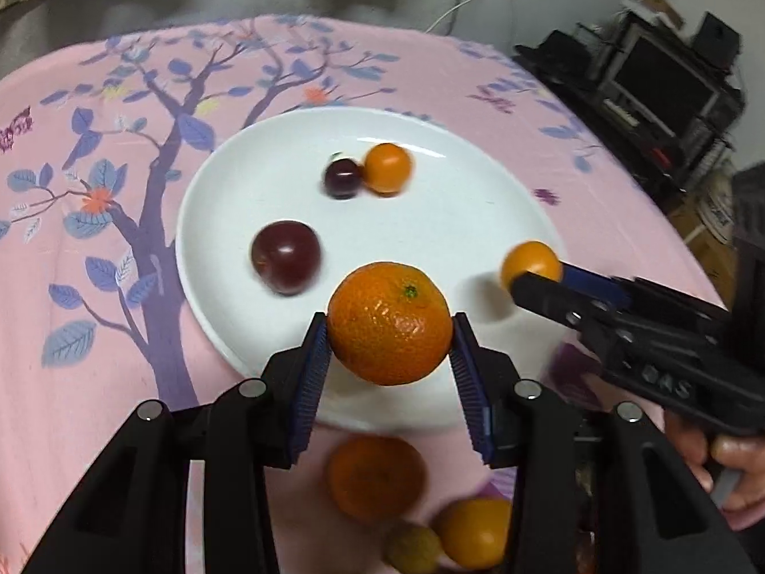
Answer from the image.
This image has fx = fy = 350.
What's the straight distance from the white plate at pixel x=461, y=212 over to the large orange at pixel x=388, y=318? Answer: About 19.3 centimeters
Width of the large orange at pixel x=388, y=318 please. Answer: About 3.9 centimeters
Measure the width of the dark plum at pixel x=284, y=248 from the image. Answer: About 3.7 centimeters
